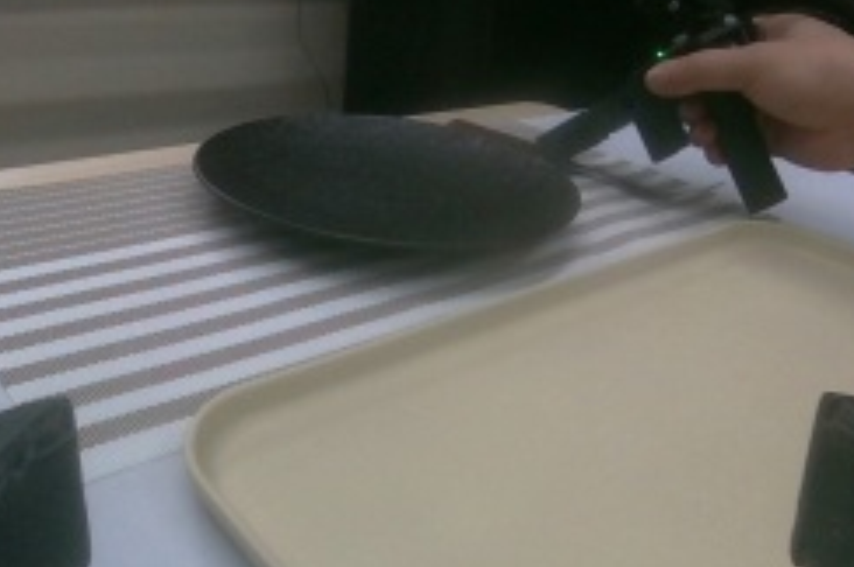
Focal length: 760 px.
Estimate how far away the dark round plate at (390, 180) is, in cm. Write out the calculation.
Real size ~ 20.5 cm
Opposite edges: (196, 159), (579, 202)
Size in pixels = sqrt((579 - 196)**2 + (202 - 159)**2) = 385 px
Distance from the camera = focal length * real size / size in pixels = 760 * 20.5 / 385 = 40.5 cm
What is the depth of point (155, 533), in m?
0.212
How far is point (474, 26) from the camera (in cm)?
151.8
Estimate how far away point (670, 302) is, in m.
0.355
